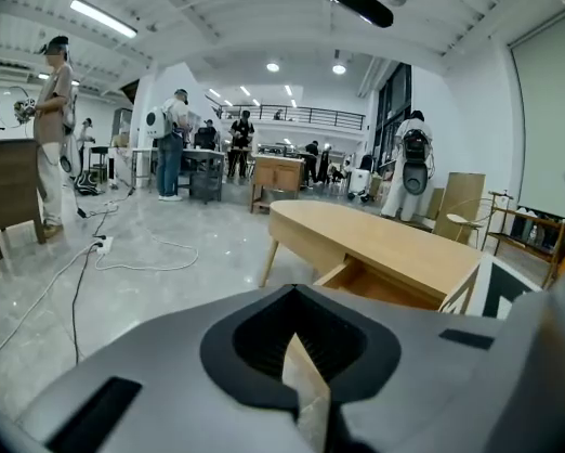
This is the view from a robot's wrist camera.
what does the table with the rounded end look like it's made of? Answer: Light-coloured wood
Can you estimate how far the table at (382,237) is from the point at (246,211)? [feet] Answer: 6.2 feet.
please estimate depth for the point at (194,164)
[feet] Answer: 7.8 feet.
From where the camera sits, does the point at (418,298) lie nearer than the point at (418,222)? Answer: Yes.
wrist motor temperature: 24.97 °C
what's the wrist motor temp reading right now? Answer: The wrist motor temperature reads 24.97 °C.
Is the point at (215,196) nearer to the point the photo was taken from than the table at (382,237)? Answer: No.
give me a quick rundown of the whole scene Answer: It's a big white indoor workspace with a shiny grey floor, and several people are standing around at tables, some wearing backpacks. A wooden table with an open drawer is close to the camera, cables run across the floor on the left, and a railed upper level is at the back. The grey gripper fills the bottom of the view.
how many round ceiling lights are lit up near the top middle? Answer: There are two round lights lit there.
